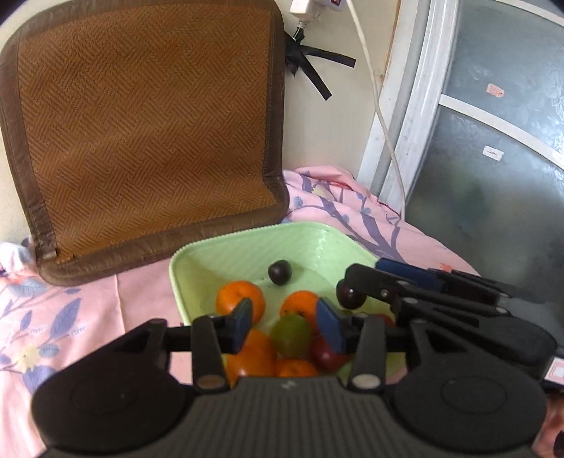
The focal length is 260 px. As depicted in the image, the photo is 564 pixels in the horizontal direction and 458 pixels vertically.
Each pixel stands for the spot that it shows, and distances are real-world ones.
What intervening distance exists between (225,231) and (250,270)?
89 mm

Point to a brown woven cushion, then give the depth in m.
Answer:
(141, 134), 0.256 m

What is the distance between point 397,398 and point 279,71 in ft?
1.261

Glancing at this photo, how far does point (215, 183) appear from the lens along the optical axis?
361 millimetres

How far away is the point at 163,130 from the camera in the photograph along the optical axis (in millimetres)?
270

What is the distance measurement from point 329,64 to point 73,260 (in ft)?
1.580

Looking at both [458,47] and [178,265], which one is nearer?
[178,265]

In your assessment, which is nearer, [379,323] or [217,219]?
[379,323]

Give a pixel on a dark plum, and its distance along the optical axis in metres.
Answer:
[280,272], 0.252 metres

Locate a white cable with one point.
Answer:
[381, 116]

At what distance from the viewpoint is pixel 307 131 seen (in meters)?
0.434

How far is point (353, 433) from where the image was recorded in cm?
4.2

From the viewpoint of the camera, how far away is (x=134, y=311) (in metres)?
0.201

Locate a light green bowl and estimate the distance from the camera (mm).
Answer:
(247, 243), 245 mm

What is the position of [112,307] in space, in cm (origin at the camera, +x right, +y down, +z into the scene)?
(-16.1, 5.9, 19.6)

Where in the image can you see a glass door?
(494, 176)

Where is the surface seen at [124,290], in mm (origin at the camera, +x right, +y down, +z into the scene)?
(-160, 47, 218)

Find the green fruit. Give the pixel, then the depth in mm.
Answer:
(291, 334), 164 mm

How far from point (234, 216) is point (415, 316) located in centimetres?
28.0

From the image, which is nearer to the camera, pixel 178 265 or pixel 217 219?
pixel 178 265

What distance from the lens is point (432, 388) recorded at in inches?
2.01

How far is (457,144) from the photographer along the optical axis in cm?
40.2

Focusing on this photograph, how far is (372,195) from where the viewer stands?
1.764ft
